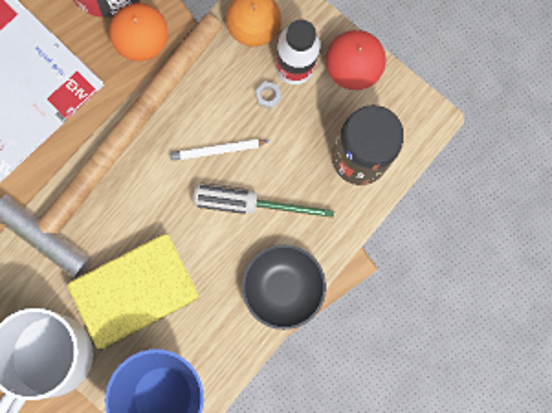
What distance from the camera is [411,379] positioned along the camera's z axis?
1962mm

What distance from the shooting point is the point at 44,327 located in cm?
102.7

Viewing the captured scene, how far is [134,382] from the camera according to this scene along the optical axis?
1005mm

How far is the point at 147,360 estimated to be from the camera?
0.959 m

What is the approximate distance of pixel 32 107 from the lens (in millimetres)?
1060

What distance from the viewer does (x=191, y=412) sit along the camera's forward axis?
0.974m

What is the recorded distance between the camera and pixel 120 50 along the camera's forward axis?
1046 mm

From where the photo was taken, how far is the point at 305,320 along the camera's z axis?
101.8 centimetres

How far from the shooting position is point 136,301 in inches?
39.59
